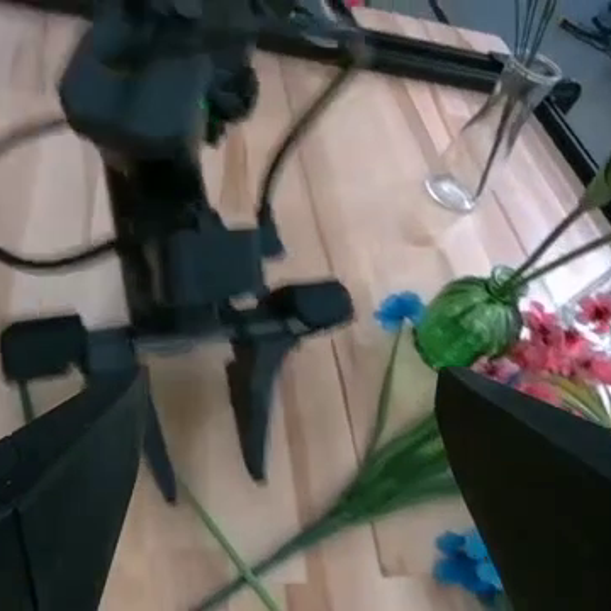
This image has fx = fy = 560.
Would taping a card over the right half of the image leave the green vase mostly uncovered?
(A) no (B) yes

(A) no

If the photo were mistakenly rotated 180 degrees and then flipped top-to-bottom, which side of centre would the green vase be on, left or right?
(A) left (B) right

(A) left

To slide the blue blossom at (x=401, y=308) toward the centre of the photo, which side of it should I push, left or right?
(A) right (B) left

(A) right

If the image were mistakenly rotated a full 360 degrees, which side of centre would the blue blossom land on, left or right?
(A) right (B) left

(A) right

